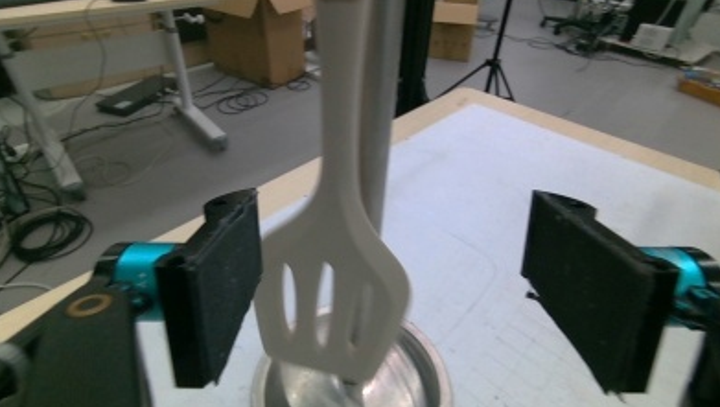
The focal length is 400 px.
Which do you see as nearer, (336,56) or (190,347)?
(190,347)

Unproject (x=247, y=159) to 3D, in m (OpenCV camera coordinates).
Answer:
(-0.475, -0.188, 1.674)

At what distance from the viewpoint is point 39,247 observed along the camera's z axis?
1.228 metres

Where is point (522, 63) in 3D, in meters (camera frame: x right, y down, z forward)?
(1.175, -1.016, 2.881)

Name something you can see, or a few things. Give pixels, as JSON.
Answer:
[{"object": "spatula", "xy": [330, 290]}]

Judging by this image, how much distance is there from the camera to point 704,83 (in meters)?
2.512

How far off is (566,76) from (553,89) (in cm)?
32.4

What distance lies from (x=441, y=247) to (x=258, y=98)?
192.9 cm

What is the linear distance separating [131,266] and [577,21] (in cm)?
418.1

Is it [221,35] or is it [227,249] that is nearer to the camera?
[227,249]

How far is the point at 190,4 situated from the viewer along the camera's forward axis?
1.297 metres

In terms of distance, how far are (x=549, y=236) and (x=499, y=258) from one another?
340 millimetres

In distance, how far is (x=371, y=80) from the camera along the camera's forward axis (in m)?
0.149

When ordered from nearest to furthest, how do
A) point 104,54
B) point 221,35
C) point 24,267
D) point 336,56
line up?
point 336,56
point 24,267
point 104,54
point 221,35

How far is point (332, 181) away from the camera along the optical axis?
0.166 metres

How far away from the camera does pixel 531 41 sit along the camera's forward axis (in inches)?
131.57

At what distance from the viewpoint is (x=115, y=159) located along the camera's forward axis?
1.624m

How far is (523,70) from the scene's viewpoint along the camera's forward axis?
274.3 centimetres
